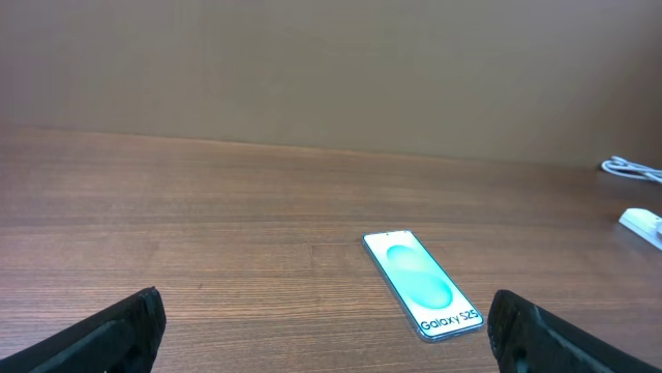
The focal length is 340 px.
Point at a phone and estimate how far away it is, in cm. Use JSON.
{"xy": [445, 316], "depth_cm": 31.6}
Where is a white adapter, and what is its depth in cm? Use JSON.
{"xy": [637, 219], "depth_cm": 53.0}
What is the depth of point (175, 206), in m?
0.41
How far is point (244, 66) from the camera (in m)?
0.54
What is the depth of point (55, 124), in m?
0.53
